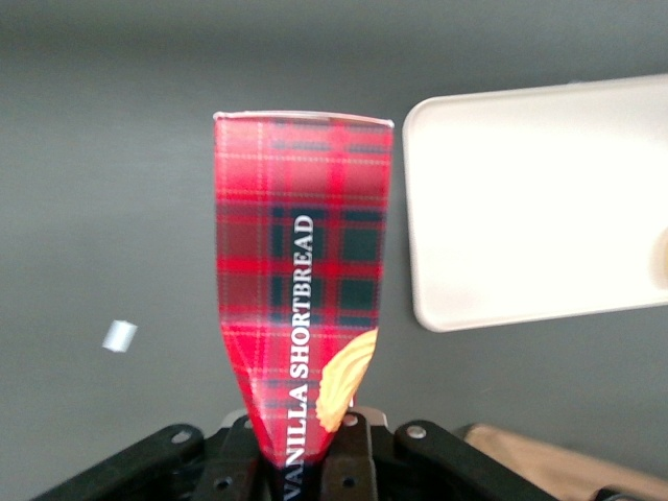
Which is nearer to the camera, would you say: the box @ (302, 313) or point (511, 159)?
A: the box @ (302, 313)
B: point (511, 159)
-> A
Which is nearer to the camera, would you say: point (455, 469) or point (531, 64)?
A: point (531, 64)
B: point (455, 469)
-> B
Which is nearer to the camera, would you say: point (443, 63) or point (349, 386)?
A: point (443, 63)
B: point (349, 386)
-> B
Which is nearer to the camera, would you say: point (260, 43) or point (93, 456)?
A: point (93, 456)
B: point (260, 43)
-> B
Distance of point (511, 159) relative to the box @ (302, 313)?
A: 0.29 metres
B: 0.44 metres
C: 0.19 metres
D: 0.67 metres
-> B
